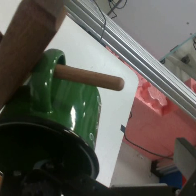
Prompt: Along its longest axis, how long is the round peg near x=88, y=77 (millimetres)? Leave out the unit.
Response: 46

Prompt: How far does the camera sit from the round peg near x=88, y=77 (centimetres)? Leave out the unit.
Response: 15.7

